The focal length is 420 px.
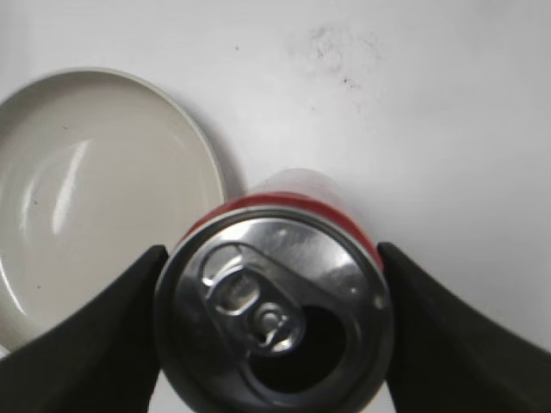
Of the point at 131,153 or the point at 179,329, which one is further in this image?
the point at 131,153

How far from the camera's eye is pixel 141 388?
3.70 inches

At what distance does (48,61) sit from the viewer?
0.332m

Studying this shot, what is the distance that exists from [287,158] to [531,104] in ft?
0.511

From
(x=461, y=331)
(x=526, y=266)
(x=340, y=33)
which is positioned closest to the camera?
(x=461, y=331)

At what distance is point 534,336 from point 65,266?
31.9 cm

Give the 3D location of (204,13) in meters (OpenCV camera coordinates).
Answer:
(-0.053, -0.129, 0.309)

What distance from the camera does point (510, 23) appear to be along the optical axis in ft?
0.880

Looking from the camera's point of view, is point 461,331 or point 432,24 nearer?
point 461,331

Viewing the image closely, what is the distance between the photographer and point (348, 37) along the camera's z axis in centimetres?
28.8

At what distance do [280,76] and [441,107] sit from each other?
0.109 meters

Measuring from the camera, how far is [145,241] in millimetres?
305

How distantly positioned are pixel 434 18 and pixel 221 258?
253 mm

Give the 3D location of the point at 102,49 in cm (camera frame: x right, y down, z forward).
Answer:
(-13.3, -10.8, 32.4)

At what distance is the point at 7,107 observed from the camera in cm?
30.7

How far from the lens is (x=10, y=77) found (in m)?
0.337

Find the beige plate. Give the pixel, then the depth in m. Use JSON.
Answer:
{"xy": [87, 188], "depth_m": 0.316}

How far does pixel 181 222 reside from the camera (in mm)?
300
